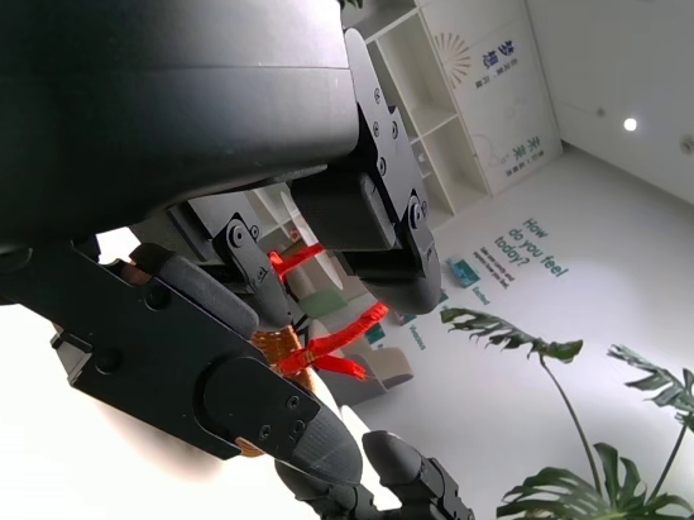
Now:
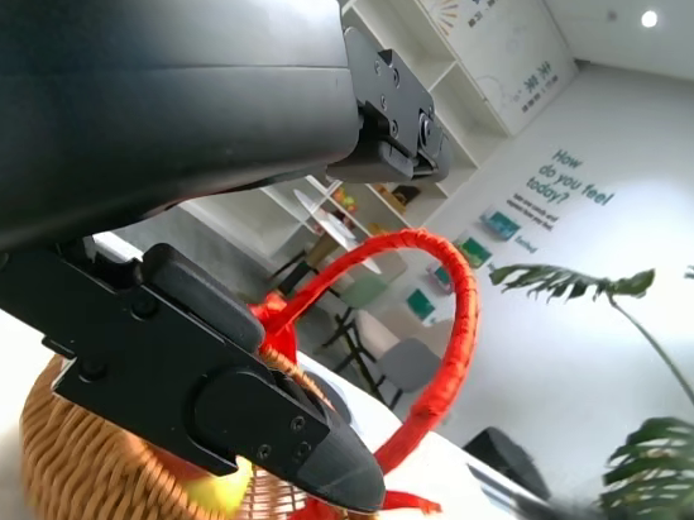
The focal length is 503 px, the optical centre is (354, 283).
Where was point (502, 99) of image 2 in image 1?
[490, 159]
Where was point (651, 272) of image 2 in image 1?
[580, 343]
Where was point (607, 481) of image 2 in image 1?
[499, 513]
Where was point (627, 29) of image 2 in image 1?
[611, 127]
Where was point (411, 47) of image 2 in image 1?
[419, 91]
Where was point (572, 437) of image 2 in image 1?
[481, 479]
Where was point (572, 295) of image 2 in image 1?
[507, 346]
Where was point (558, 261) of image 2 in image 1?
[504, 316]
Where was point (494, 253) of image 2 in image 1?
[451, 297]
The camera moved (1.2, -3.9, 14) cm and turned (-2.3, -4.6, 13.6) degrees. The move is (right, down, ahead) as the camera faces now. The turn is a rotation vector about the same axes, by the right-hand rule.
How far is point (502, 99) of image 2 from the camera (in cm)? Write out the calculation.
Same point in image 1: (490, 159)
Lens distortion: small
Without the rotation = (490, 159) rotated by (2.3, 4.6, -13.6) degrees = (499, 100)
Shift in x = 499 − 502 = -3 px, too small to triangulate
Depth ≈ 379.1 cm
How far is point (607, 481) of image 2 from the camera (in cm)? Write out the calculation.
Same point in image 1: (499, 513)
Lens distortion: small
Without the rotation = (499, 513) rotated by (2.3, 4.6, -13.6) degrees = (590, 450)
Shift in y = 450 − 481 = -31 px
Pixels from centre = 450 − 283 = 167 px
Depth = (focal length × move down − pixels from centre × move ahead) / shift = (503 × (-3.9) − 167 × 14) / (-31) = (-1961.7 − 2338) / (-31) = -4299.7 / (-31) = 138.7 cm
